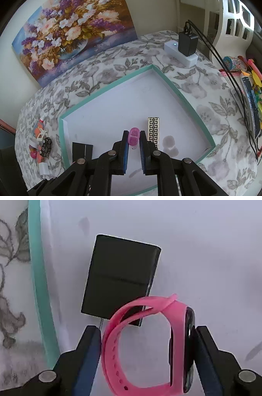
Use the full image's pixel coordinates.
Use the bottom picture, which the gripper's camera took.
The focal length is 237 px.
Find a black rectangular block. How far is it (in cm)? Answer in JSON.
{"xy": [121, 278], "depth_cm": 13.9}
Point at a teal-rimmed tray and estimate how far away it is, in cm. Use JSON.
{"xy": [38, 254], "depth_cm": 14.7}
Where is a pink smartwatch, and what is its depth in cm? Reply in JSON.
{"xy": [151, 353], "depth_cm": 15.6}
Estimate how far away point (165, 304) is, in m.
0.103
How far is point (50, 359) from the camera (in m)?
0.125
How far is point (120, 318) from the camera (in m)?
0.115
